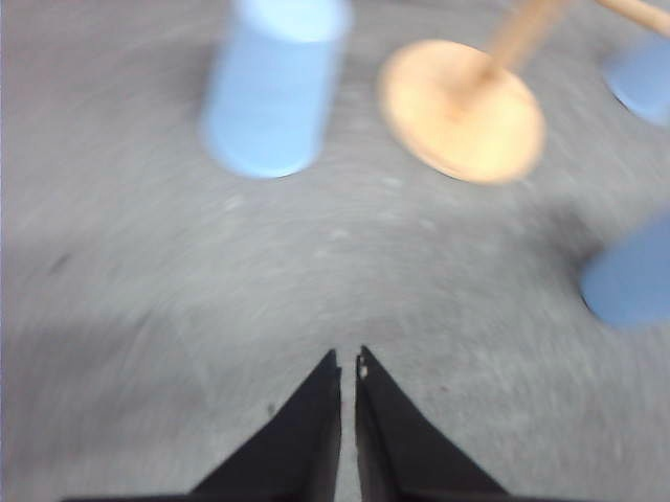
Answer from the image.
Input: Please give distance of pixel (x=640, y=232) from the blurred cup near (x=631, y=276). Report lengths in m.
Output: 0.031 m.
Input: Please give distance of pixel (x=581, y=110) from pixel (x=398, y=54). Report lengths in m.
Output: 0.200 m.
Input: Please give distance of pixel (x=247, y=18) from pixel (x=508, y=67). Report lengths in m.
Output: 0.214 m.
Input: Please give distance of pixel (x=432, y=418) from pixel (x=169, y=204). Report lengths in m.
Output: 0.220 m.
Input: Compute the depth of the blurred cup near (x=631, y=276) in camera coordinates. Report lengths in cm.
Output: 33.1 cm.
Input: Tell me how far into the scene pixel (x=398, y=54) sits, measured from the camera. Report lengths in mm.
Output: 443 mm.
